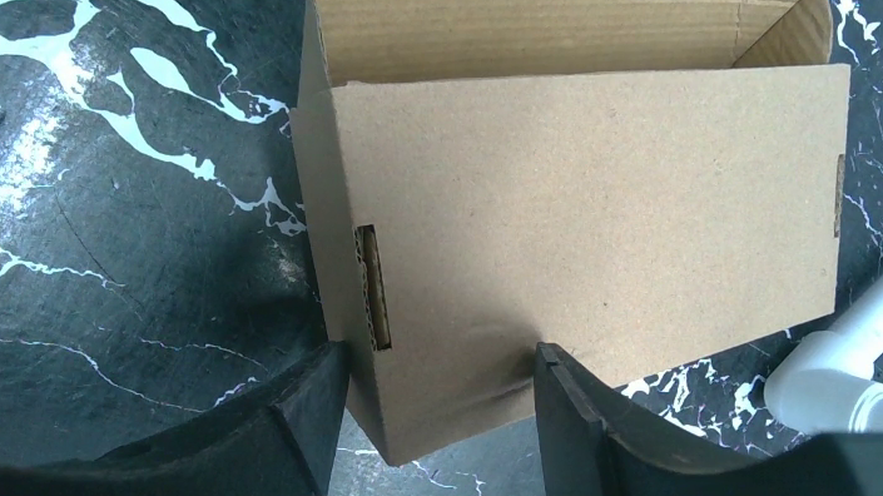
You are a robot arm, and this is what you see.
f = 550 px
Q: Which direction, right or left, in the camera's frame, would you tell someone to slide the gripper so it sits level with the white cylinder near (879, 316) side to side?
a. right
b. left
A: a
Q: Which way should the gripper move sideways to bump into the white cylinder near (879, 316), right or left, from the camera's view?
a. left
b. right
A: b
